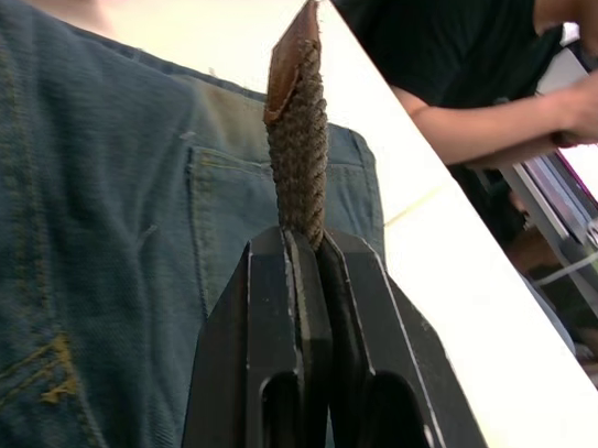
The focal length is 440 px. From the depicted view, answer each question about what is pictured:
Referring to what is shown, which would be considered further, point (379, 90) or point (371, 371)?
point (379, 90)

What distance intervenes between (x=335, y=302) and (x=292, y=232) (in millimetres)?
20

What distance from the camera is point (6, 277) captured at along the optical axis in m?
0.13

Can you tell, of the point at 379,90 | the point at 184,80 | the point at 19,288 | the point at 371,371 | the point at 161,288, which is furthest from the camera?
the point at 379,90

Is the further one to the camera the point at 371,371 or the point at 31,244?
the point at 31,244

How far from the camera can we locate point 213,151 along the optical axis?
0.760 feet

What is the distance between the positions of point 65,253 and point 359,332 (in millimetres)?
117

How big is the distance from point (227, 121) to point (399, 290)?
203mm

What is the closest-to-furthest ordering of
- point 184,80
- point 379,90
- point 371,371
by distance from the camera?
point 371,371
point 184,80
point 379,90

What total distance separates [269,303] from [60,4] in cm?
28.9

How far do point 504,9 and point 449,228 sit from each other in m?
0.45

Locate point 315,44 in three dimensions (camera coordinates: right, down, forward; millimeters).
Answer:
(3, -33, 80)

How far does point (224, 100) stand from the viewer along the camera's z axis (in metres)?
0.25

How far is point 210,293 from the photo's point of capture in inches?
7.65

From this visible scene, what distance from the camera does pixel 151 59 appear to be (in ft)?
0.83

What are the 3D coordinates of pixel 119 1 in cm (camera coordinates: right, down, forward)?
(-12.9, -16.0, 30.7)

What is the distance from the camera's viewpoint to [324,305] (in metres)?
0.07

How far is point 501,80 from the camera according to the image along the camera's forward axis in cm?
82.6

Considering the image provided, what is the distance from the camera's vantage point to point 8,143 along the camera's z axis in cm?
13.8

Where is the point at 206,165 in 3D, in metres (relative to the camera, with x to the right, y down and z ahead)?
(-0.048, -0.030, 0.224)

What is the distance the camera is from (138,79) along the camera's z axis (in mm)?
199

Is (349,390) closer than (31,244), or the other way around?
(349,390)

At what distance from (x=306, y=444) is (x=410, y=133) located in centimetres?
56.7
